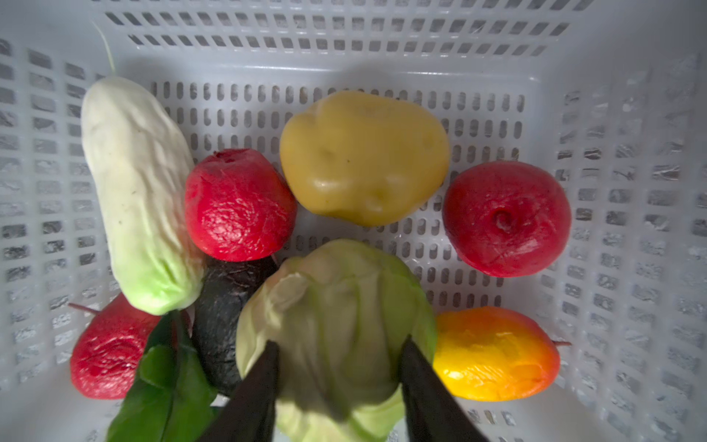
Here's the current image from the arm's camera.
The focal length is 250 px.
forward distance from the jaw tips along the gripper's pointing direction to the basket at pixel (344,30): 10.2 cm
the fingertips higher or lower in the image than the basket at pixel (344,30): lower
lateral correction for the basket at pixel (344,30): right 0.4 cm
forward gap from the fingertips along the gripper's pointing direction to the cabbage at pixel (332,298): 1.0 cm
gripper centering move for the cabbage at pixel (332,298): left 0.2 cm, up 1.7 cm
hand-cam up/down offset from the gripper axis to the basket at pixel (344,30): up 11.1 cm
